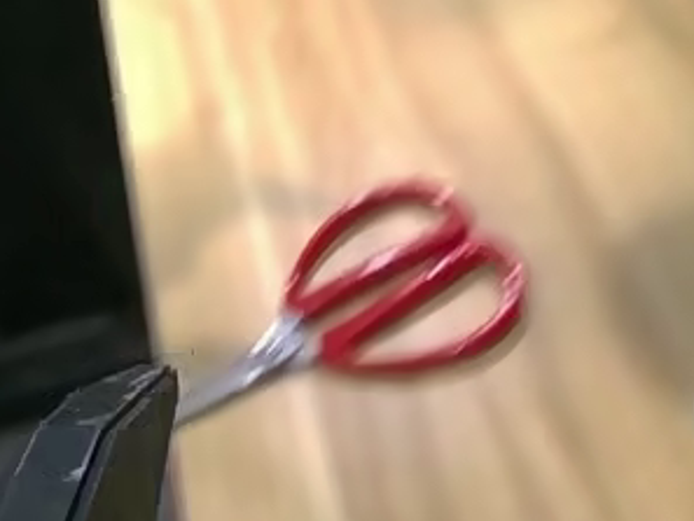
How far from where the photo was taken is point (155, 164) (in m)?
0.424

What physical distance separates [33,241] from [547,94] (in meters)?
0.759

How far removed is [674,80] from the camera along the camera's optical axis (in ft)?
1.409

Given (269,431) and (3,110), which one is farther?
(3,110)

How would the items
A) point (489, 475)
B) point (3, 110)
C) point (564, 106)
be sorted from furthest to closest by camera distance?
point (3, 110) > point (564, 106) > point (489, 475)

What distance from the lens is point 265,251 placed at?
38.5 cm

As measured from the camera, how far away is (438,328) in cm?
35.2

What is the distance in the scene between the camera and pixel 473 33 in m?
0.465

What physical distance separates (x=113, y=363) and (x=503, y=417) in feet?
2.546

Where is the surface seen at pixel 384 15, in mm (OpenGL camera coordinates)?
(19, 123, -482)

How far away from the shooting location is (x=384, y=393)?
336mm

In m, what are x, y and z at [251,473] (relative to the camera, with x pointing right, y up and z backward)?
(-0.034, -0.075, -0.321)

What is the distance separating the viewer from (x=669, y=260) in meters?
0.363

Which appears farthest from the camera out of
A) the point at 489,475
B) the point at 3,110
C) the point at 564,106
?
the point at 3,110

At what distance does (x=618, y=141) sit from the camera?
1.340ft

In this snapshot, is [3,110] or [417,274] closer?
[417,274]

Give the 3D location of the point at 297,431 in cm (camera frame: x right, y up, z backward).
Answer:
(-1.8, -6.2, -33.0)

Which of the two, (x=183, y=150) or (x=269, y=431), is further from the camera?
(x=183, y=150)

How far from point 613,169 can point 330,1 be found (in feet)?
0.596

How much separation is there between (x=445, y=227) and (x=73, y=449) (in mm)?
288

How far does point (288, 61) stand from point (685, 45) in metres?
0.190

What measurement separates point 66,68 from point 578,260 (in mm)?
480

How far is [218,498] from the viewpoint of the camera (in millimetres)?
316
